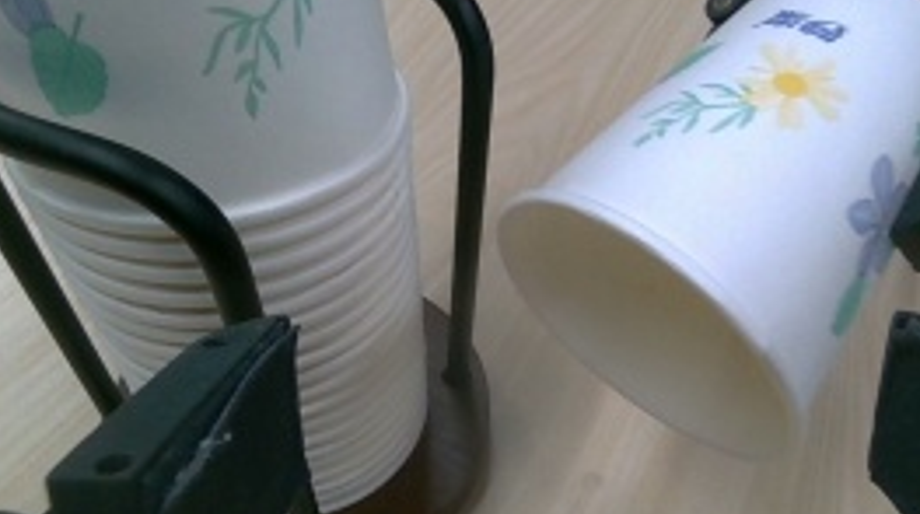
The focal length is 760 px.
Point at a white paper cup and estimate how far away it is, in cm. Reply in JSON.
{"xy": [697, 246], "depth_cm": 11.5}
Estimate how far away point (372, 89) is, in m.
0.130
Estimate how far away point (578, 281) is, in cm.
15.1
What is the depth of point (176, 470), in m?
0.067
